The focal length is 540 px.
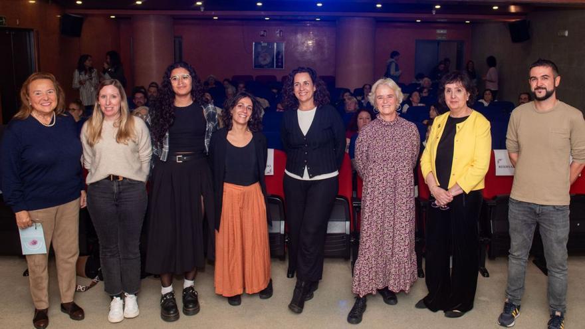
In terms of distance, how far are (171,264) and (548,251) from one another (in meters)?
2.46

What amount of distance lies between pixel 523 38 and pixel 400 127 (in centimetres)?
1088

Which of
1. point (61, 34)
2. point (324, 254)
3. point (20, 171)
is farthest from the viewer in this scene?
point (61, 34)

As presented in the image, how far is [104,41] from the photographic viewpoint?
51.4 ft

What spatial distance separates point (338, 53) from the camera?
15000 mm

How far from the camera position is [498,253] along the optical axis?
15.0 feet

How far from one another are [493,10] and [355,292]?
11217 millimetres

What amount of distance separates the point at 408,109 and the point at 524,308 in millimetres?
5534

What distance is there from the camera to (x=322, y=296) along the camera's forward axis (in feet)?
13.1

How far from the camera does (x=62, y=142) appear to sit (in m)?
3.40

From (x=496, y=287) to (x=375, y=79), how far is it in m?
13.7

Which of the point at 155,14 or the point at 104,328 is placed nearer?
the point at 104,328

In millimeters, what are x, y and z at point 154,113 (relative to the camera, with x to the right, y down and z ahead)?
(-910, -338, 3588)

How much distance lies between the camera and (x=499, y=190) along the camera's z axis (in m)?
4.83

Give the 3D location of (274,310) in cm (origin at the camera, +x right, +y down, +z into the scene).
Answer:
(-12, 101, 377)

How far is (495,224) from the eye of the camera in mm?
4531

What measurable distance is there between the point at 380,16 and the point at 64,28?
7.75m

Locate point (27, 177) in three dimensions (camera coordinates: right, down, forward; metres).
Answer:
(-1.62, 0.08, 3.32)

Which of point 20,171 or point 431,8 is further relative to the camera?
point 431,8

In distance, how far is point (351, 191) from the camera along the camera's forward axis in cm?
474

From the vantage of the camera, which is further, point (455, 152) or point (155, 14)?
point (155, 14)

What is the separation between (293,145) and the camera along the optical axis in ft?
12.4

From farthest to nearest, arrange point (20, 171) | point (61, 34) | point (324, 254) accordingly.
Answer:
point (61, 34) > point (324, 254) > point (20, 171)
